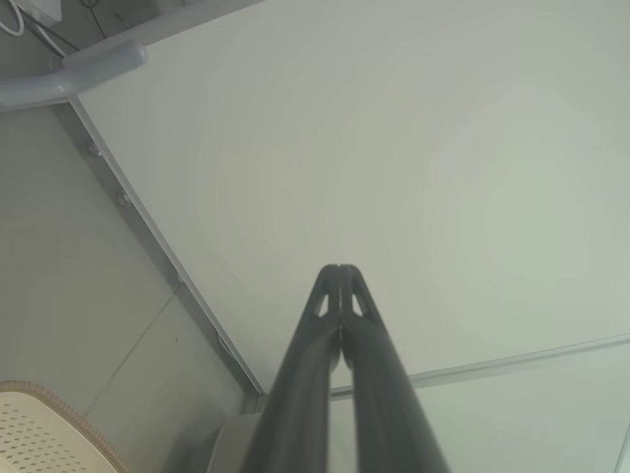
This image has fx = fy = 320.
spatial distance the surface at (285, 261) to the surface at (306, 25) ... 46.6 centimeters
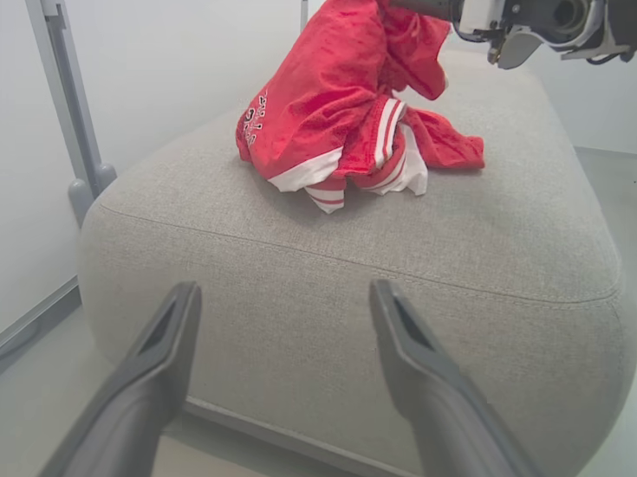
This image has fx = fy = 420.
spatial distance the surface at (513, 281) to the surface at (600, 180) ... 128.3 centimeters
